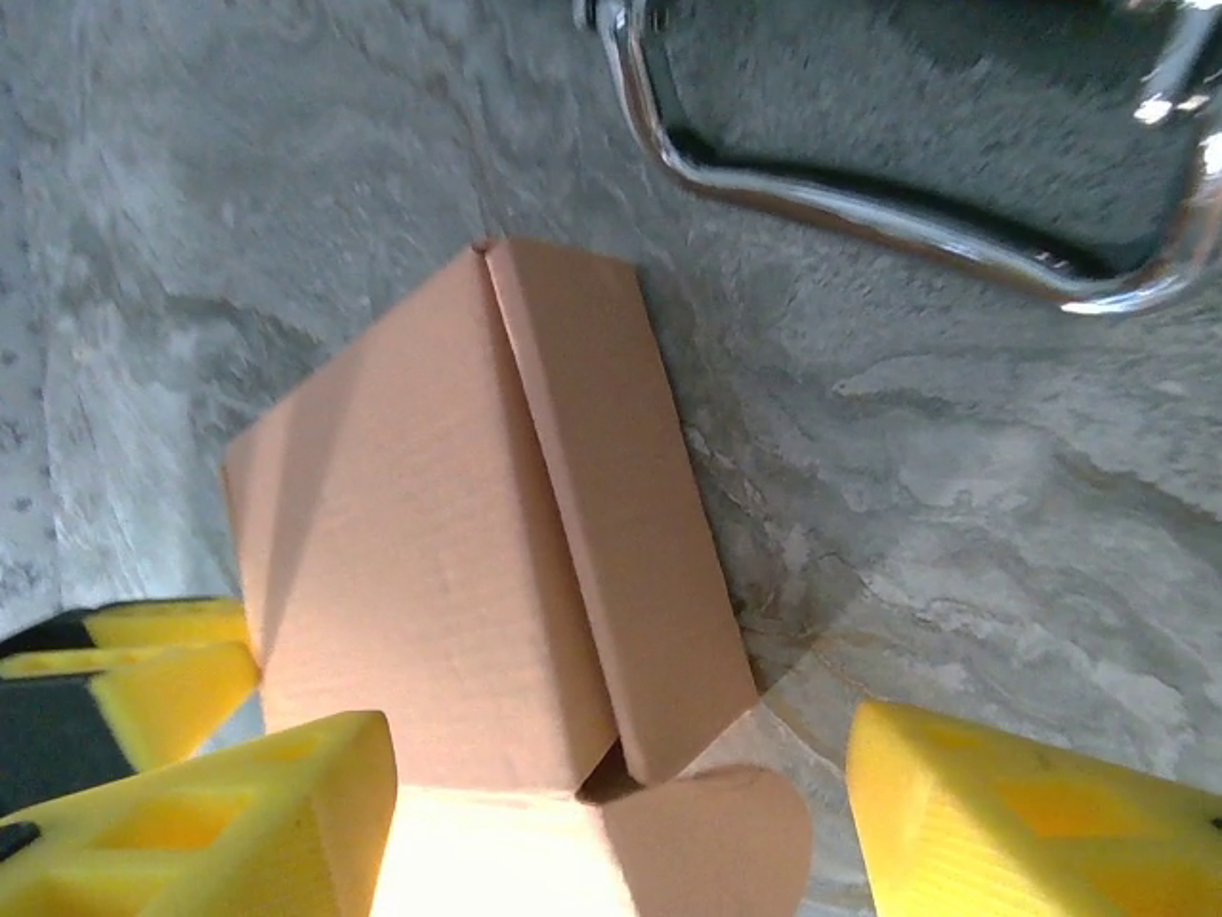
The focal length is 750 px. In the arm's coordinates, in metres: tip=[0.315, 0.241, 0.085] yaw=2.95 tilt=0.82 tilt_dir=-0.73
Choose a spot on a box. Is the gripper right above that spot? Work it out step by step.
Box: pixel (478, 558)
Spot straight below the gripper: (860, 624)
Offset right in the image ≈ -0.053 m
Offset up in the image ≈ 0.014 m
Image right, in the arm's axes = (cos(yaw), sin(yaw)) = (cos(2.95), sin(2.95)) = (-0.982, 0.190)
Image up, in the arm's axes = (-sin(yaw), cos(yaw)) = (-0.190, -0.982)
Move = offset right × image right + offset up × image up = -0.053 × (-0.982, 0.190) + 0.014 × (-0.190, -0.982) = (0.049, -0.024) m
Target = tip + move = (0.315, 0.241) + (0.049, -0.024) = (0.364, 0.217) m
Length of the move = √(0.049² + (-0.024)²) = 0.055 m
Lined up (within 0.02 m)? 0.055 ≥ 0.02, so no
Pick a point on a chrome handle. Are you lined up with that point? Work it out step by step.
Chrome handle: pixel (913, 220)
Spot straight below the gripper: (860, 624)
Offset right in the image ≈ 0.016 m
Offset up in the image ≈ 0.071 m
Image right, in the arm's axes = (cos(yaw), sin(yaw)) = (cos(2.95), sin(2.95)) = (-0.982, 0.190)
Image up, in the arm's axes = (-sin(yaw), cos(yaw)) = (-0.190, -0.982)
Move = offset right × image right + offset up × image up = 0.016 × (-0.982, 0.190) + 0.071 × (-0.190, -0.982) = (-0.029, -0.067) m
Target = tip + move = (0.315, 0.241) + (-0.029, -0.067) = (0.286, 0.174) m
Length of the move = √((-0.029)² + (-0.067)²) = 0.073 m
Lined up (within 0.02 m)? 0.073 ≥ 0.02, so no
